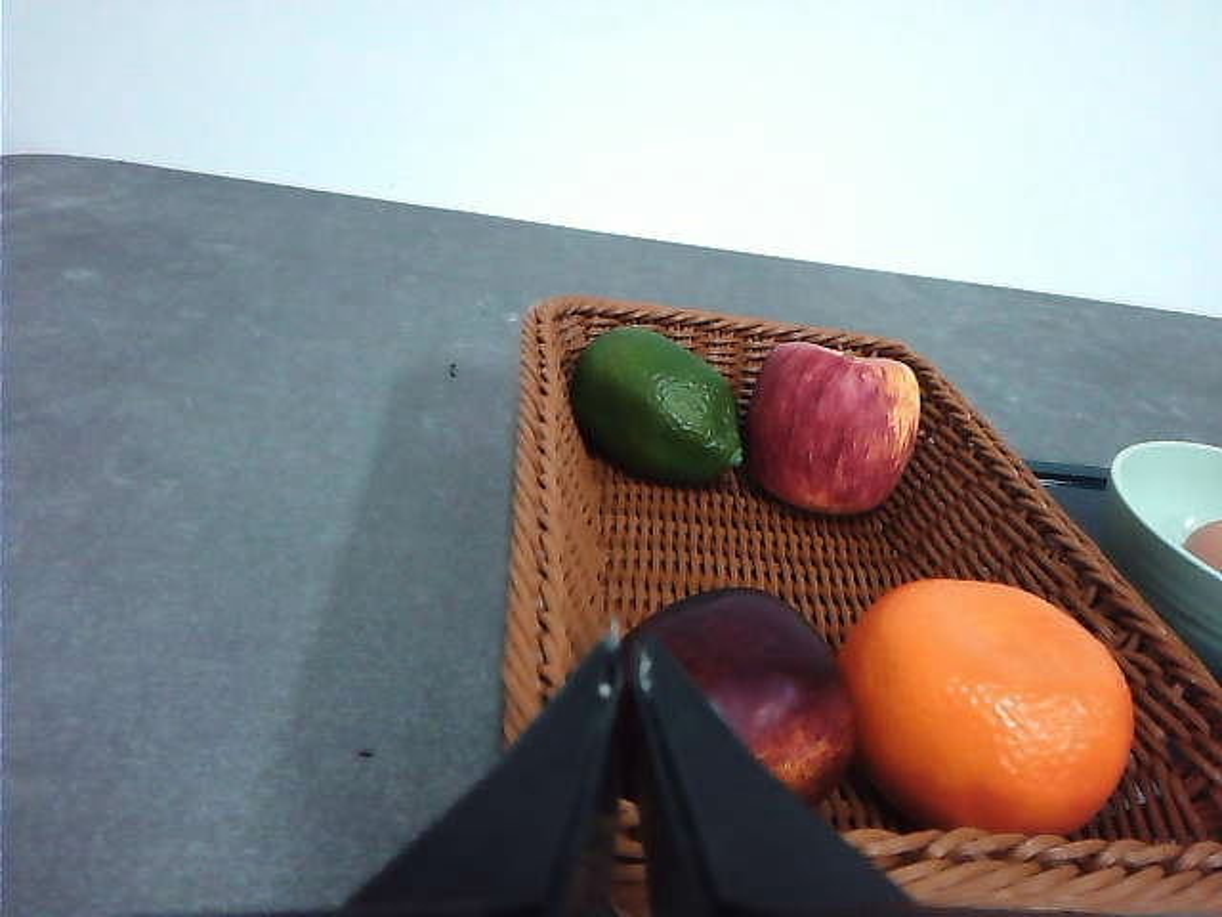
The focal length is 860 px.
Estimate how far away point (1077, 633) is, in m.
0.241
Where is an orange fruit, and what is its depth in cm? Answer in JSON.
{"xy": [988, 705], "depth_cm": 21.6}
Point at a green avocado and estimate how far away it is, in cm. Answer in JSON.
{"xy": [657, 402], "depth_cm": 35.3}
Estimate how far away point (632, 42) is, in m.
0.643
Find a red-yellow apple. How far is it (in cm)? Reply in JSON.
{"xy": [831, 425], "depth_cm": 34.1}
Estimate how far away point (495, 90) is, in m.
0.652
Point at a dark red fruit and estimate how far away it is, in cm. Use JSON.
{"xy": [766, 684], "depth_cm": 20.6}
